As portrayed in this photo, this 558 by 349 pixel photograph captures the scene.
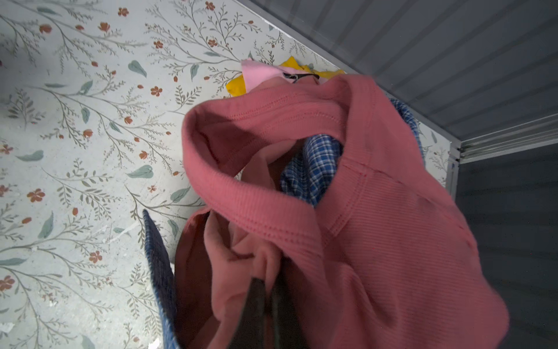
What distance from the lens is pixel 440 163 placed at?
44.5 centimetres

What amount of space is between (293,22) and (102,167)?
0.442 metres

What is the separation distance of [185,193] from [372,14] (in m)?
0.436

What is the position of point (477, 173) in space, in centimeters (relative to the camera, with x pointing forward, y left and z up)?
(47.8, -50.8, -0.6)

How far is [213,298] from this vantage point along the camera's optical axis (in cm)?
9.4

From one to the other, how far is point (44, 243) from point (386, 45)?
620 millimetres

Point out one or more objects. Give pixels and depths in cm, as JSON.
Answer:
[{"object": "ribbed red shirt", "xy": [377, 226], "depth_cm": 12.5}]

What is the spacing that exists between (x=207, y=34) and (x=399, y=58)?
38.0 cm

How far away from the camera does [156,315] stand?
25.8 cm

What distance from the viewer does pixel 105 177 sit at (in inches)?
10.79

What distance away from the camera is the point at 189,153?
4.59 inches

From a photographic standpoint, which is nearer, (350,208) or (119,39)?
(350,208)

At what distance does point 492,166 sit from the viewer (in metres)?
0.456

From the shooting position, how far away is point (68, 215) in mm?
255

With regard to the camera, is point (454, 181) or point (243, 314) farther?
point (454, 181)

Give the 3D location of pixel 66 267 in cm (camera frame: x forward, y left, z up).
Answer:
(24.5, 25.4, -11.3)

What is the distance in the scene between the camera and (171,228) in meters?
0.283

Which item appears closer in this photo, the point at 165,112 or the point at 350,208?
the point at 350,208
